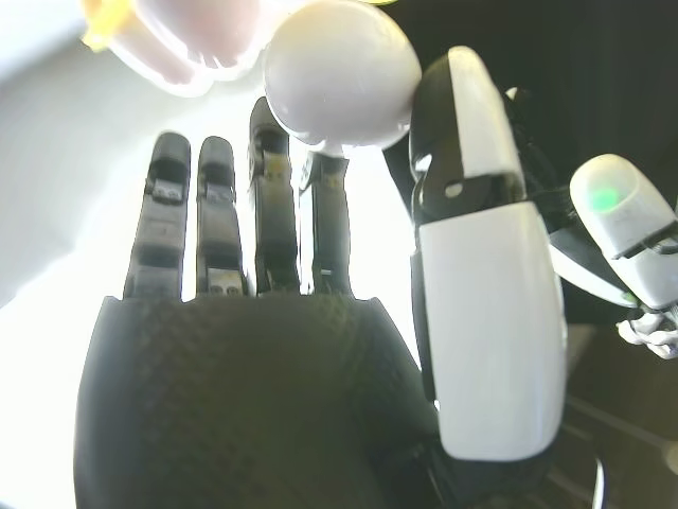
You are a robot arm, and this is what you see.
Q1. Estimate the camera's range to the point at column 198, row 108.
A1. 0.333 meters

